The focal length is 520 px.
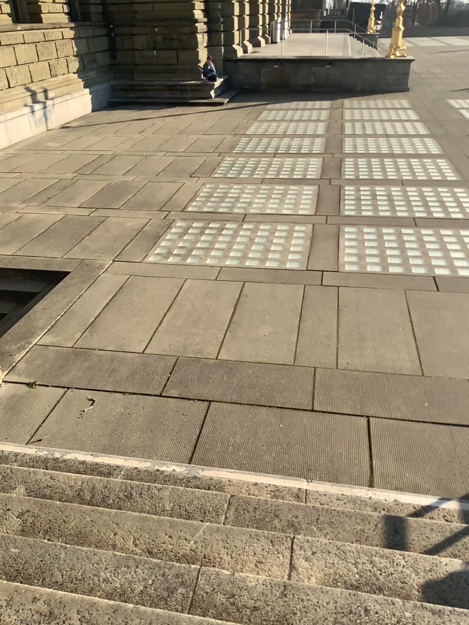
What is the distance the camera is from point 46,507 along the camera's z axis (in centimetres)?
292

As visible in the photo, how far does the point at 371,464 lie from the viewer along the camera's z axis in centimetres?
368

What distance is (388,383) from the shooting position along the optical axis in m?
4.54

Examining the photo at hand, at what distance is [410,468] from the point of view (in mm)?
3633

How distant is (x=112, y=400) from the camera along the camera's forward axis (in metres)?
4.39

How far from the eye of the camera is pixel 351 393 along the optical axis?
4.43 metres

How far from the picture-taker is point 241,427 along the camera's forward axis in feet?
13.3

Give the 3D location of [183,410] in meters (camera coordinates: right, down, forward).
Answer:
(-0.41, 0.86, 4.26)

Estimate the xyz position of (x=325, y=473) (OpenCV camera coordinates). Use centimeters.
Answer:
(64, 117, 361)

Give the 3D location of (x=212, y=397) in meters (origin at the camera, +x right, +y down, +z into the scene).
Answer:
(-0.18, 0.79, 4.39)

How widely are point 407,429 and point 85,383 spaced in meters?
2.75

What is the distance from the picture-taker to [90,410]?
427 cm

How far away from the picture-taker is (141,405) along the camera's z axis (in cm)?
432

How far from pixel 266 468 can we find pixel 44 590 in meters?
1.79
